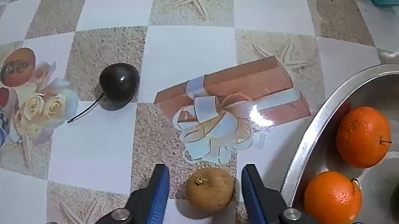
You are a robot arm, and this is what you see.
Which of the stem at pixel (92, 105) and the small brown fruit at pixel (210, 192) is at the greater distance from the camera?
It's the stem.
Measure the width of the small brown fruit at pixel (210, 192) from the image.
Somewhere near 2.6 cm.
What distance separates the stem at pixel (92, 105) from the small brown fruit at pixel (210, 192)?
Close to 10.2 cm.
